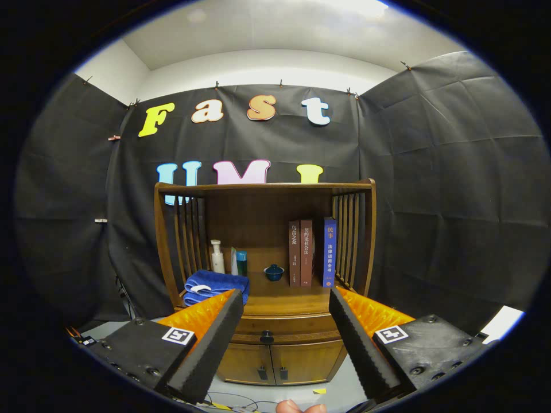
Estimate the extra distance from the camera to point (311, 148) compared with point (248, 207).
0.360 metres
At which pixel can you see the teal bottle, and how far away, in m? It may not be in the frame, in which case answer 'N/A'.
(241, 263), 0.632 metres
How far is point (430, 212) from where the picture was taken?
0.672 metres
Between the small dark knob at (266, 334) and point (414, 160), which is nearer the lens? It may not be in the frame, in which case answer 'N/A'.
The small dark knob at (266, 334)
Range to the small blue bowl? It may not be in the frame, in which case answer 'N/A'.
0.644 metres
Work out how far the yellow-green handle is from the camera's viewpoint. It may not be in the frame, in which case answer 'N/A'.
N/A
